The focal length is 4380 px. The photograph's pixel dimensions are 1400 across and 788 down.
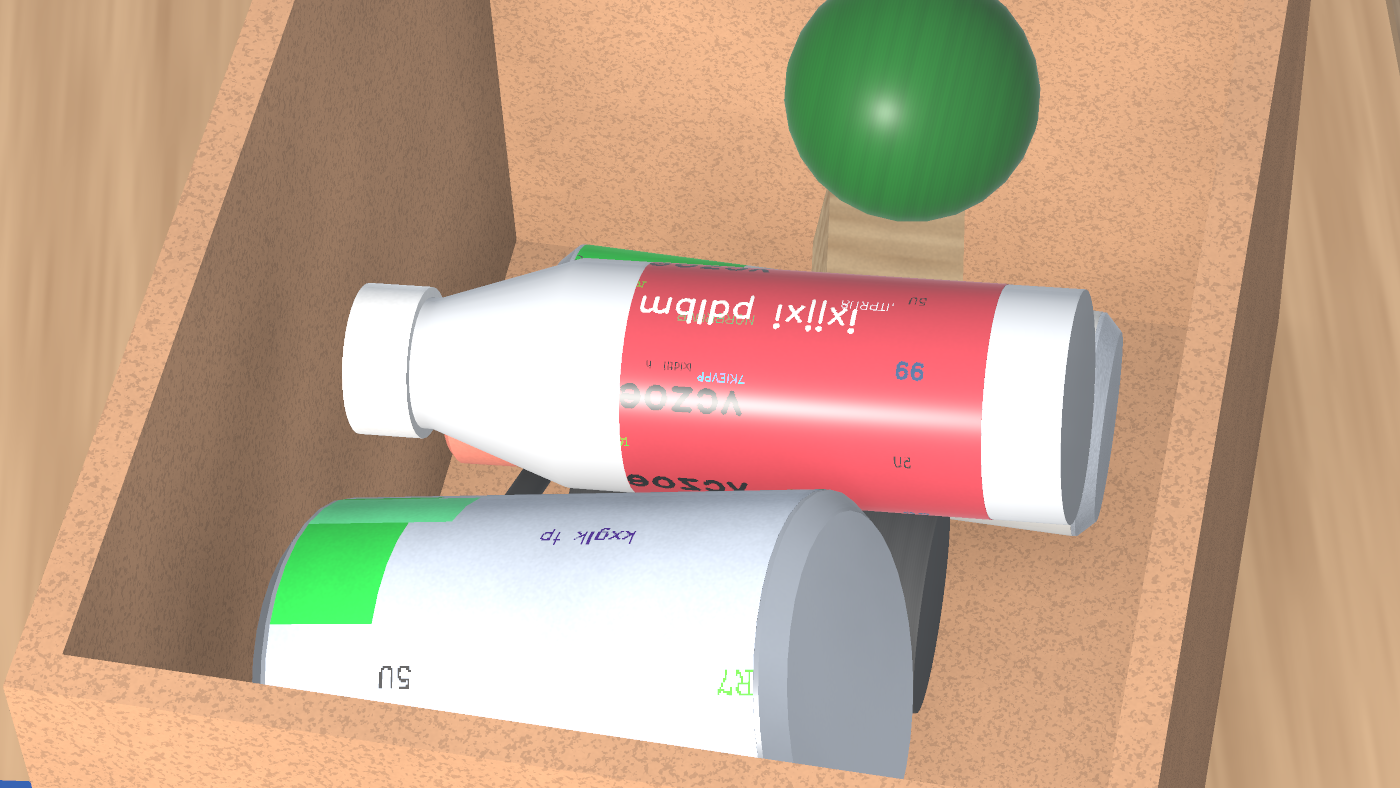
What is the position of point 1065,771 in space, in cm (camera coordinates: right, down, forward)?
(8.3, 8.6, 100.2)

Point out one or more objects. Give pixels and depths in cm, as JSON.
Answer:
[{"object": "bottle", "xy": [745, 382], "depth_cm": 82.9}]

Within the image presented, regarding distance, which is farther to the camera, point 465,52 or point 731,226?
point 731,226

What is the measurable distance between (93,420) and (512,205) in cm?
11.7

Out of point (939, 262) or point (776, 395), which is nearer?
point (776, 395)

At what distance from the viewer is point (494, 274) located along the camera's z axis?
108.6 cm

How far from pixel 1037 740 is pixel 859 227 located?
12.6 centimetres

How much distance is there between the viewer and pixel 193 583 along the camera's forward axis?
33.31 inches

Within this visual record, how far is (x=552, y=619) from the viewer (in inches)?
31.91

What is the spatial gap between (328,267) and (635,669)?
15.5cm

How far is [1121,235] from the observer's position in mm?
1059

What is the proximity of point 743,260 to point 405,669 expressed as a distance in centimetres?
29.6

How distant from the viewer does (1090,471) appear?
100.8 centimetres

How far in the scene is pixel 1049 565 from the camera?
3.405 ft

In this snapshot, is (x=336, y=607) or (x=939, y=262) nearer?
(x=336, y=607)

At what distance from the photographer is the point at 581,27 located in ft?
3.411

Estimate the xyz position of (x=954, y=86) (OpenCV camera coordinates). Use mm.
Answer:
(55, -67, 948)

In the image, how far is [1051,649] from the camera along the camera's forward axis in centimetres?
102.3
